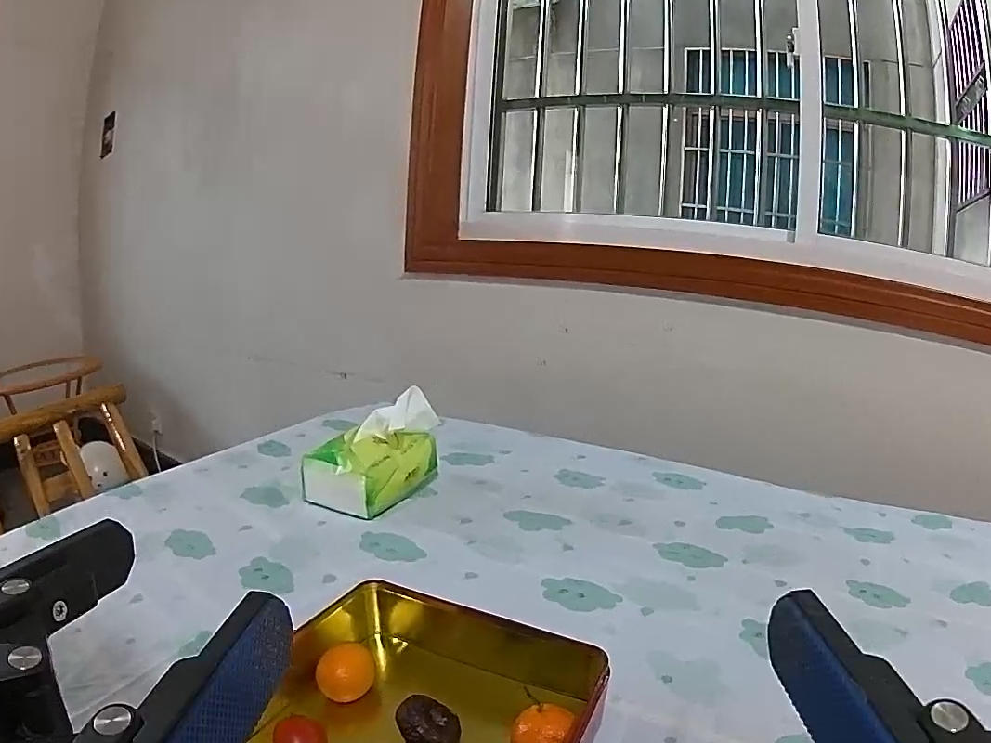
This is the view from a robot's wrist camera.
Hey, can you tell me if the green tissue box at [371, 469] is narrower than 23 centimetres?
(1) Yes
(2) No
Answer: (1)
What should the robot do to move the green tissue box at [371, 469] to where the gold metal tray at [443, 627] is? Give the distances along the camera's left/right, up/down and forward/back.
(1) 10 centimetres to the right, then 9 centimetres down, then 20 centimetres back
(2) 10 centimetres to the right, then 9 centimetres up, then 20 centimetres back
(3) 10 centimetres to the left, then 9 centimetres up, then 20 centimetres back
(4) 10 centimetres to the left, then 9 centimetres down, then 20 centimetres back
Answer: (1)
